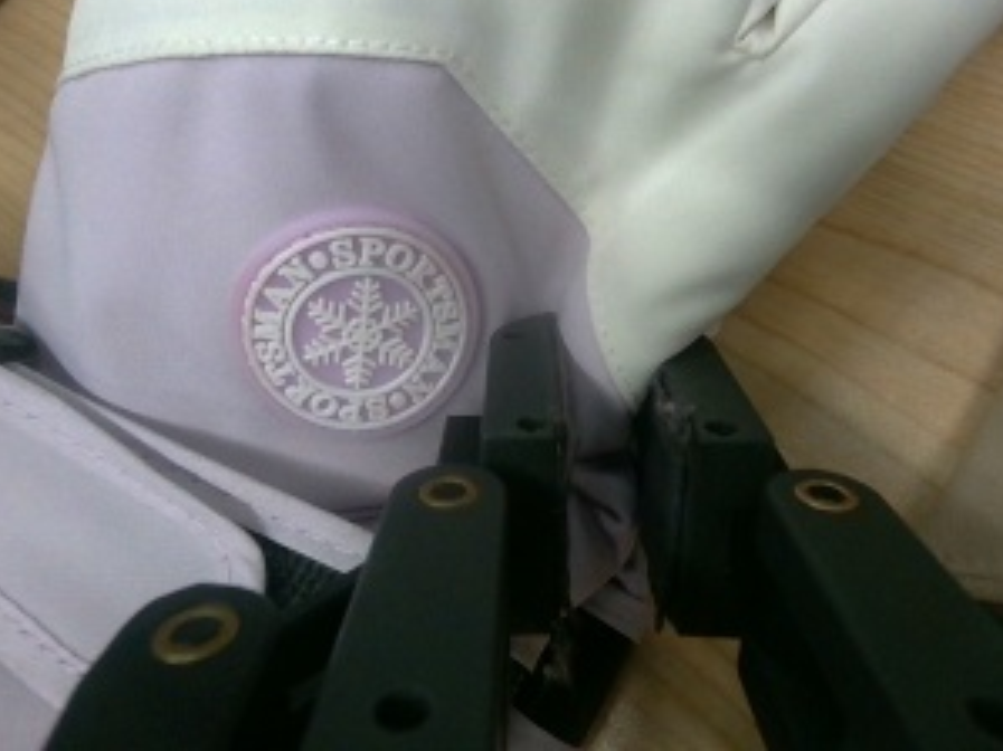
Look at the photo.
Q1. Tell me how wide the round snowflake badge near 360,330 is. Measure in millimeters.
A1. 25 mm

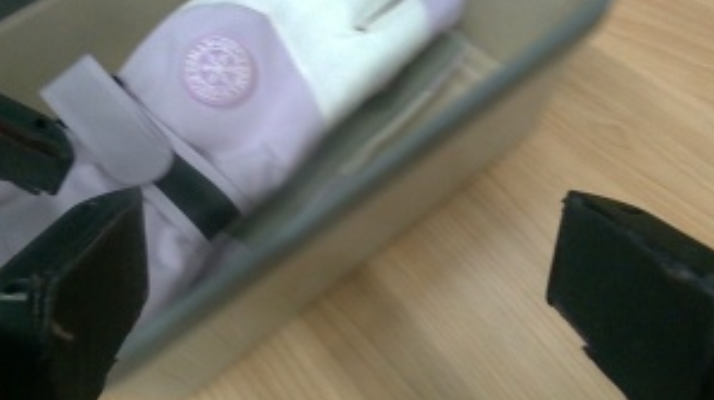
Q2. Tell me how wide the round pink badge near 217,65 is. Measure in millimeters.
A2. 28 mm

